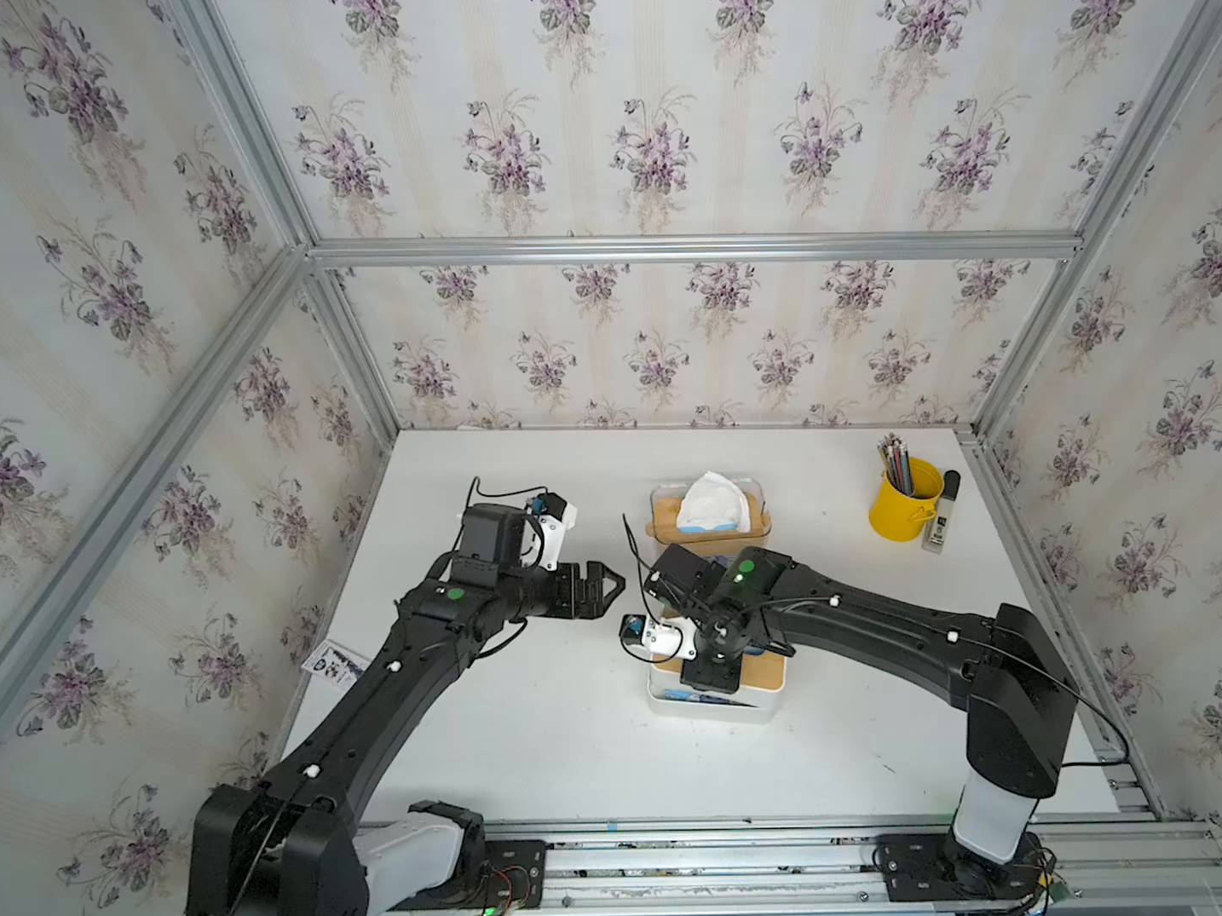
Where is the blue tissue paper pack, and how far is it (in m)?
(711, 504), 0.984 m
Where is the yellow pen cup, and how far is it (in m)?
(896, 516), 1.003 m
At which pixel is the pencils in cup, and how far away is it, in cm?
(894, 453), 97.0 cm
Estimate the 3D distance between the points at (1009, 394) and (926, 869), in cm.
84.5
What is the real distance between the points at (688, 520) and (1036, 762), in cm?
61.5
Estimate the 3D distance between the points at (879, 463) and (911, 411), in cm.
32.7
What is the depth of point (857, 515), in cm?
110.8
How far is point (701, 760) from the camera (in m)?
0.838
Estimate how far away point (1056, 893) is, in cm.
72.1
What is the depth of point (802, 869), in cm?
76.3
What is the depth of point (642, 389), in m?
1.210
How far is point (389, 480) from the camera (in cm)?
114.7
